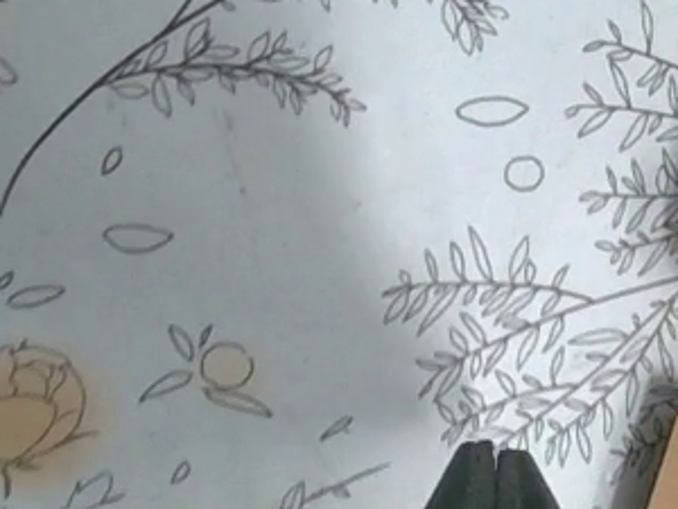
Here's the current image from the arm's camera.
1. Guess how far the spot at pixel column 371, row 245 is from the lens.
about 0.153m
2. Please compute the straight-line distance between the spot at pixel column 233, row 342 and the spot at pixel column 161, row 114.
about 0.035m
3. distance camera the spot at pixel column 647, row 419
about 0.168m
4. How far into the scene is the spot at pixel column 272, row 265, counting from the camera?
about 0.151m
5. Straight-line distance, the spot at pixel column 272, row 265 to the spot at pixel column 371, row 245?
about 0.015m
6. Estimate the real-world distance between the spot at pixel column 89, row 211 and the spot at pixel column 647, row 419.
about 0.099m
